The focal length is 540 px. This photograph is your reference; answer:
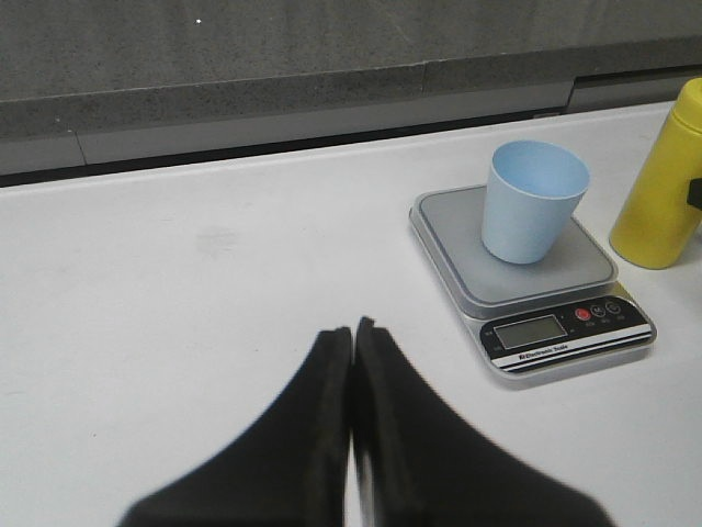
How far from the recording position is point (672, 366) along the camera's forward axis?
16.92 inches

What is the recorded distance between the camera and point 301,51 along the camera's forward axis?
60.5 cm

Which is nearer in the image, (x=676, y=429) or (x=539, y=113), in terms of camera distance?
(x=676, y=429)

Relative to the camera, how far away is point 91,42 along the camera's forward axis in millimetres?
600

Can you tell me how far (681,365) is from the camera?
431 millimetres

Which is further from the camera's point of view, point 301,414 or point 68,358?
point 68,358

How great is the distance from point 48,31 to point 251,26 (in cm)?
22.8

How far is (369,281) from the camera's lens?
0.486 metres

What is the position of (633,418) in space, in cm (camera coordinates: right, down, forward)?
(20.5, 13.1, 39.5)

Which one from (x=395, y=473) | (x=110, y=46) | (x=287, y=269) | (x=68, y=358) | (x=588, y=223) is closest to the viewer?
(x=395, y=473)

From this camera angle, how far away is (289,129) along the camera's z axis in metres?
0.622

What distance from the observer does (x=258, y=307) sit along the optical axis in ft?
1.510

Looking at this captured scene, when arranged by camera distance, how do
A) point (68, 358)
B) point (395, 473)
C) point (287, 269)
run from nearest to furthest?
1. point (395, 473)
2. point (68, 358)
3. point (287, 269)

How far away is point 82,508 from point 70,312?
16.9 cm

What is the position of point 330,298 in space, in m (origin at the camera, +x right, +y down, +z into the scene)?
(-0.019, 0.052, 0.471)

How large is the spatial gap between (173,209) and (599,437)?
429 mm

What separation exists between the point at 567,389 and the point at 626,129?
0.423 m

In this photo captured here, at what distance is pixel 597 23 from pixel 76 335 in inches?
27.21

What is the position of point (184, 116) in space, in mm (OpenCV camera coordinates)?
(-173, -127, 560)

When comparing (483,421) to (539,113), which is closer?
(483,421)

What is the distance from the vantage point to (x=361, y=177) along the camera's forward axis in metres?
0.600

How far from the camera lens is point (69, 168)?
583 mm

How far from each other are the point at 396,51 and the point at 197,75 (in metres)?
0.222
